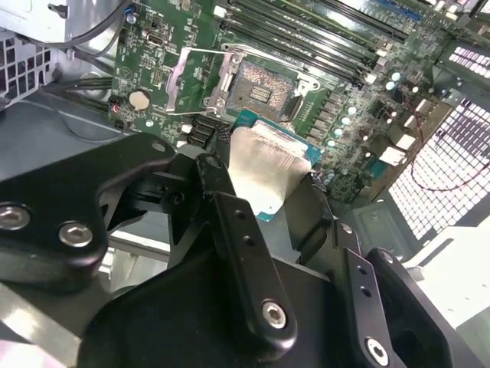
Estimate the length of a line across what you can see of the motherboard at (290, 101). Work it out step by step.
Real size ≈ 32.4 cm
Endpoints: (109, 101), (441, 101)
Size in the image = 441 - 109 = 332 px
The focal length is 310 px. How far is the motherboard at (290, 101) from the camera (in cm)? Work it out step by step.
Depth = focal length * real size / size in the image = 310 * 32.4 / 332 = 30.3 cm
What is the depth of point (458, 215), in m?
0.237
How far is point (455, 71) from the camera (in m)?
0.264
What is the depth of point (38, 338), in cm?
5.8
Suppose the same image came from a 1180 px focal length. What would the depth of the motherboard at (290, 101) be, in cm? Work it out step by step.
Depth = focal length * real size / size in the image = 1180 * 32.4 / 332 = 115.2 cm
